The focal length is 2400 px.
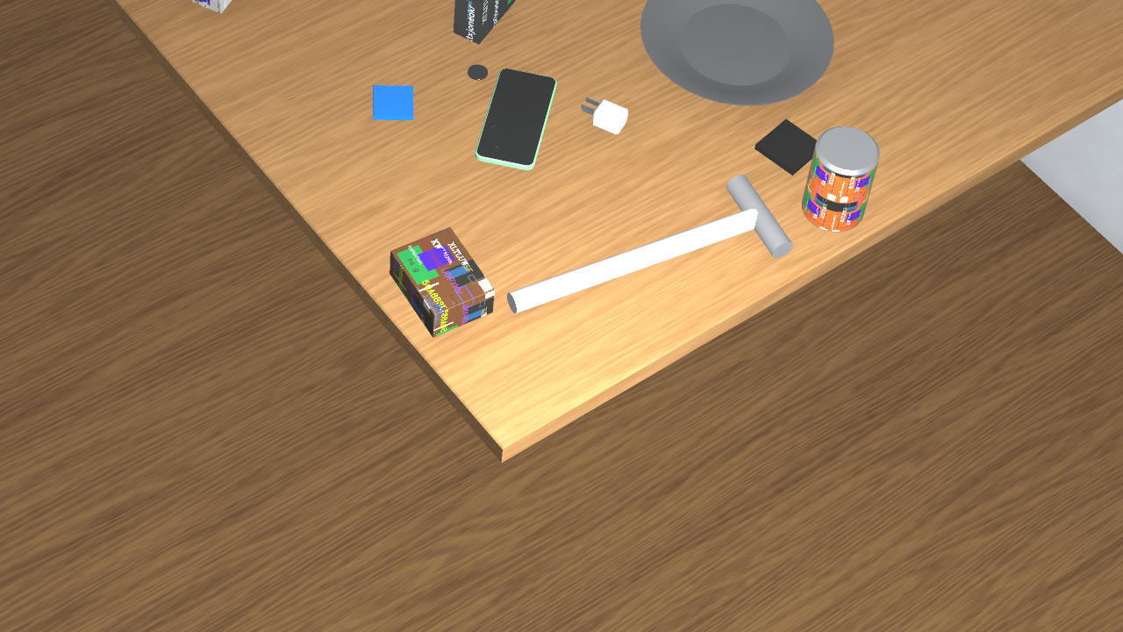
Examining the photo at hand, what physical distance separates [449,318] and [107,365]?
1220 millimetres

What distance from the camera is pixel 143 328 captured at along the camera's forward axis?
3.763 m

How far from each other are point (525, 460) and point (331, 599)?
1.250ft

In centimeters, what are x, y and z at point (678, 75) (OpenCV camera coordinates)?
(14.2, -29.2, 290.4)

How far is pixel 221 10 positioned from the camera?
292.5 centimetres

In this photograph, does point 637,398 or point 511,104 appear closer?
point 511,104

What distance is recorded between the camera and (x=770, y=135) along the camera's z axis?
286.6 centimetres

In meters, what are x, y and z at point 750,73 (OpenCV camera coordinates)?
(0.231, -0.297, 2.931)

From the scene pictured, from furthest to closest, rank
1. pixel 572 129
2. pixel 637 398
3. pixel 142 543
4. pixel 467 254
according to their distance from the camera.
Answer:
pixel 637 398
pixel 142 543
pixel 572 129
pixel 467 254

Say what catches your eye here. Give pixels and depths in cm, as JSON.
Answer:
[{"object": "phone", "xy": [516, 118], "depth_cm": 285.2}, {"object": "plate", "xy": [739, 46], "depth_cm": 295.7}]

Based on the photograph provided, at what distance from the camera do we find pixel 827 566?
11.788ft

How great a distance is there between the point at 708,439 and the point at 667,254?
1025 mm

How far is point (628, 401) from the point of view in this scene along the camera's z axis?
3749 millimetres

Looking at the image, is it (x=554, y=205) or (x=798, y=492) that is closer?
(x=554, y=205)

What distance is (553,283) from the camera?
268.4 centimetres

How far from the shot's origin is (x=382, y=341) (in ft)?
12.412

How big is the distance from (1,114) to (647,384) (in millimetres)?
1184

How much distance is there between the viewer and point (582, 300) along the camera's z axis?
2.705 meters
